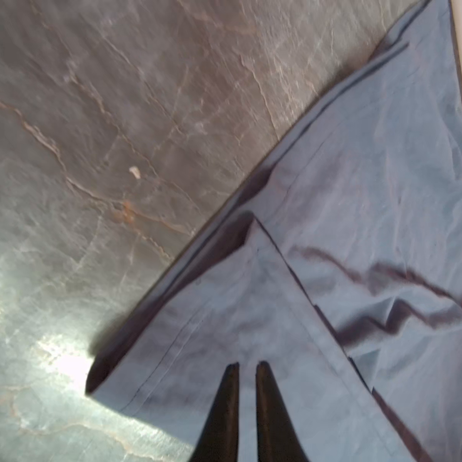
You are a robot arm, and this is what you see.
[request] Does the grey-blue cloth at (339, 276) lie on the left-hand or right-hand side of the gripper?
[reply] right
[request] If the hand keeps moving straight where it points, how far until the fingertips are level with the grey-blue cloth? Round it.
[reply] about 11 centimeters
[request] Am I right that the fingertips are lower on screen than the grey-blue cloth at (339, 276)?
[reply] yes
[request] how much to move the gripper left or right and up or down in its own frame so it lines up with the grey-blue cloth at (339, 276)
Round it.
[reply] 8 centimeters to the right, then 4 centimeters down
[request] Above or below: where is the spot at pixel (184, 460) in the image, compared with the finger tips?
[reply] below
